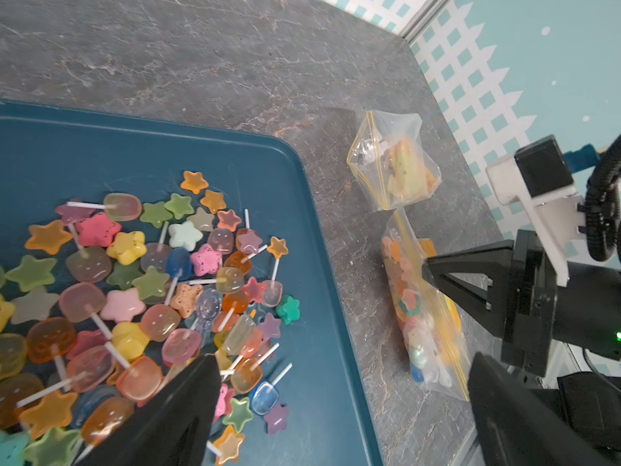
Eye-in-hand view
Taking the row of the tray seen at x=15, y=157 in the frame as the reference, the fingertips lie below it.
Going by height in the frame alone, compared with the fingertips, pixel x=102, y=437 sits lower.
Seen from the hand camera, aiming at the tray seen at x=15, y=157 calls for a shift up.
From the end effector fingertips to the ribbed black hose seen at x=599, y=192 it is 18.7cm.
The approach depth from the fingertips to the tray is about 12.7cm.
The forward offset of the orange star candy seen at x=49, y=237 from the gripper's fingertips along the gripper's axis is 9.6cm.
